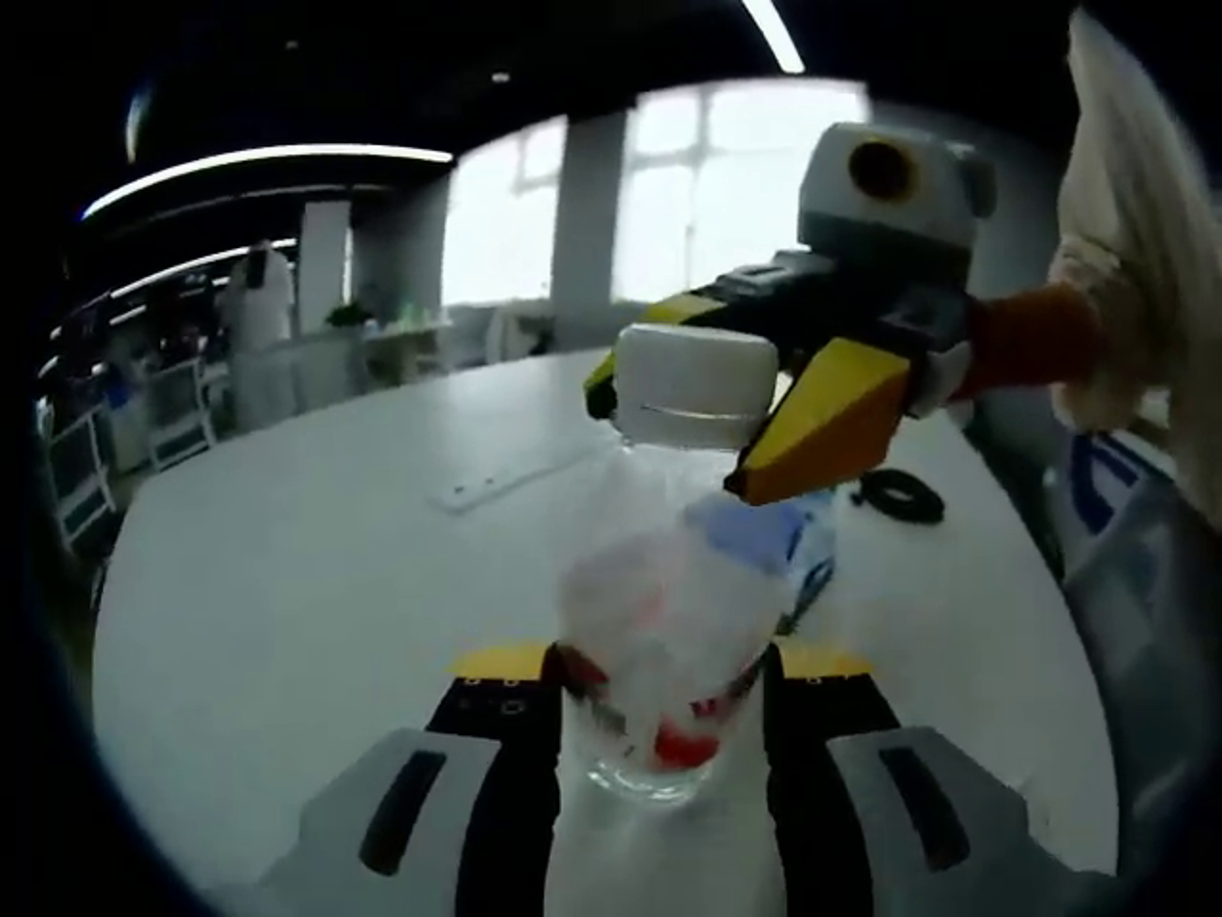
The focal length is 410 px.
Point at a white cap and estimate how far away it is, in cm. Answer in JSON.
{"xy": [694, 386], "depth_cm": 6.9}
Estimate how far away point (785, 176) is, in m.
1.93
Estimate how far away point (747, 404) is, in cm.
7.2
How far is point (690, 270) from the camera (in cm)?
247.8
